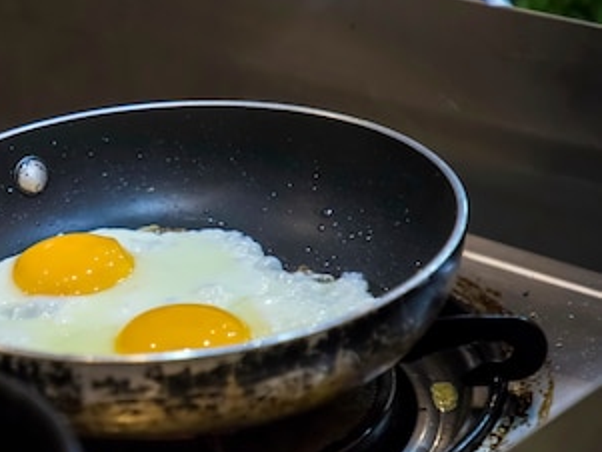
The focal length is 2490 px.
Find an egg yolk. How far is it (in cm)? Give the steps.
Pixel: (181, 329)
Opposite edges: (117, 337), (245, 325)
Span in pixels = sqrt((245 - 117)^2 + (337 - 325)^2) = 129 px
Real span: about 4.1 cm
Depth = focal length * real span / span in pixels = 2490 * 4.1 / 129 = 79.1 cm
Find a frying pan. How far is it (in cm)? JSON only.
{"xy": [129, 185], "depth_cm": 88.7}
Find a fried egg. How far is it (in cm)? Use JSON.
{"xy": [147, 293], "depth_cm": 83.8}
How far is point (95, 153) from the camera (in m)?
0.880
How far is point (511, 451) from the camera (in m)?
0.749
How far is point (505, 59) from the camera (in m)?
0.955
